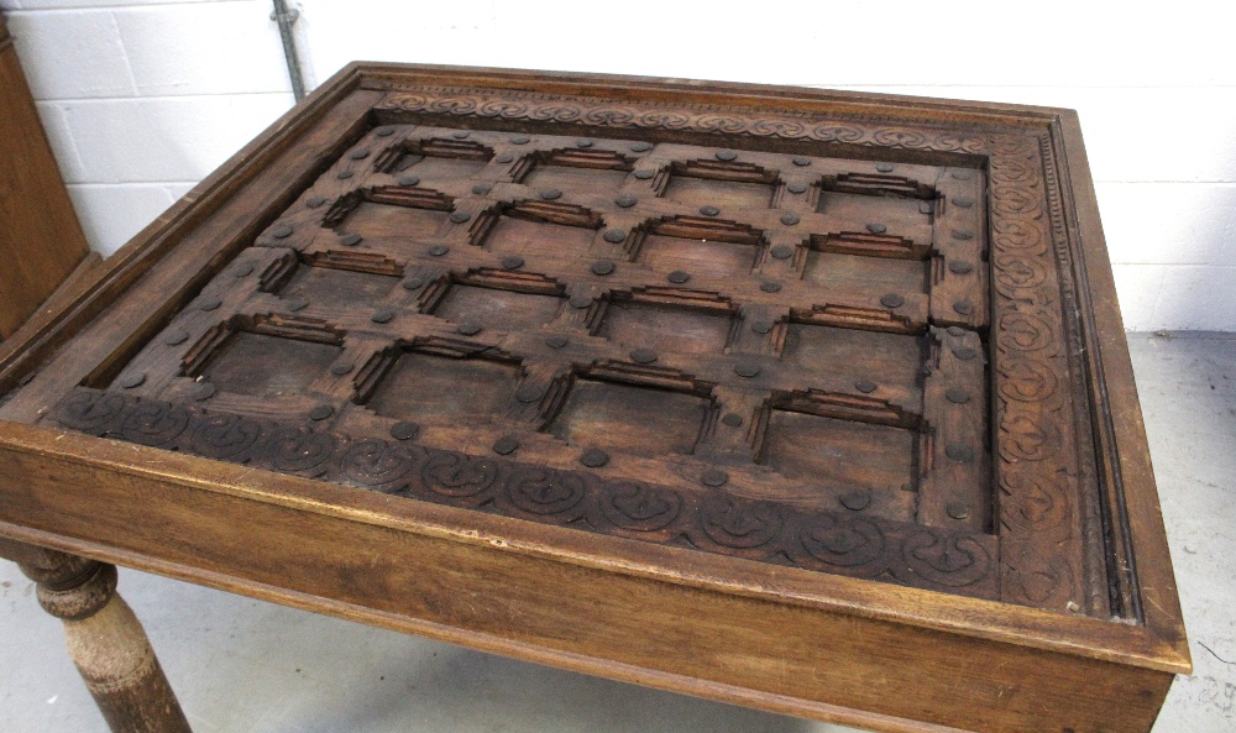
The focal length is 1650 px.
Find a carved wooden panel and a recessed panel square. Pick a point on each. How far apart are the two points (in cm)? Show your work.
Carved wooden panel: at (618, 346), depth ≈ 170.2 cm
Recessed panel square: at (839, 453), depth ≈ 158.1 cm
Difference in the image plane ≈ 23.5 cm
Depth difference = 170.2 - 158.1 = 12.1 cm
Distance = √(difference in the image plane² + depth difference²) = √(23.5² + 12.1²) = 26.4 cm
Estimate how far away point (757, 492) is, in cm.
150.5
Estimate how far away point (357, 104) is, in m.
2.21
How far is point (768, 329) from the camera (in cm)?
172.4
